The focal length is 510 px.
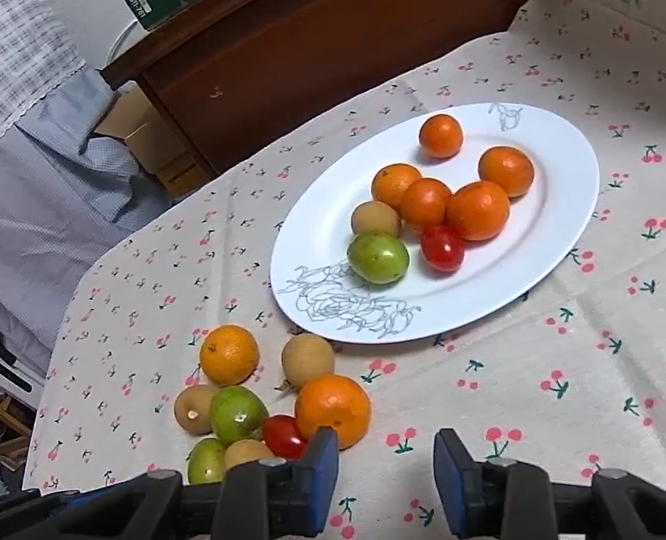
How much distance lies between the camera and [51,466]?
0.33m

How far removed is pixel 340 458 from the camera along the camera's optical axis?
0.21 metres

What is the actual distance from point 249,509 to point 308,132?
1.390 feet

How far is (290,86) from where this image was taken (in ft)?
1.65

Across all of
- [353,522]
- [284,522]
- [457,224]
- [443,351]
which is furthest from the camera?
[457,224]

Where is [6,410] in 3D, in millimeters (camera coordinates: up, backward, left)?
(-259, -840, 665)

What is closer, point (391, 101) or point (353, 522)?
point (353, 522)

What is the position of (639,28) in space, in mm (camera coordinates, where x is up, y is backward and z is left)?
(178, -282, -209)

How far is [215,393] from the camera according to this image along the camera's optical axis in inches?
10.32

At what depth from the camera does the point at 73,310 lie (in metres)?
0.49

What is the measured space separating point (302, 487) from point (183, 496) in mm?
25

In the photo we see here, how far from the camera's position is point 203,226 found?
17.66 inches

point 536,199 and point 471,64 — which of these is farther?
point 471,64

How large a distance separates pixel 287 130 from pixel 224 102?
0.248ft

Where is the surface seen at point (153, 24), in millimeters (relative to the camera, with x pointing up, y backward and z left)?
(251, -449, 185)

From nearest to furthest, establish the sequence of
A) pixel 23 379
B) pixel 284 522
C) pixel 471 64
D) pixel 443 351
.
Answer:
pixel 284 522 < pixel 443 351 < pixel 471 64 < pixel 23 379

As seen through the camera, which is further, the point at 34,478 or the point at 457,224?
the point at 34,478

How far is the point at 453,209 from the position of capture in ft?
0.83

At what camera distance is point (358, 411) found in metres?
0.21

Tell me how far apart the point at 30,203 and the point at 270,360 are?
562mm

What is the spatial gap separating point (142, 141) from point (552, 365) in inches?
25.64

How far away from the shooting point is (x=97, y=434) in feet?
1.06

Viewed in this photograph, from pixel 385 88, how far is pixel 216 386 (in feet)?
1.03
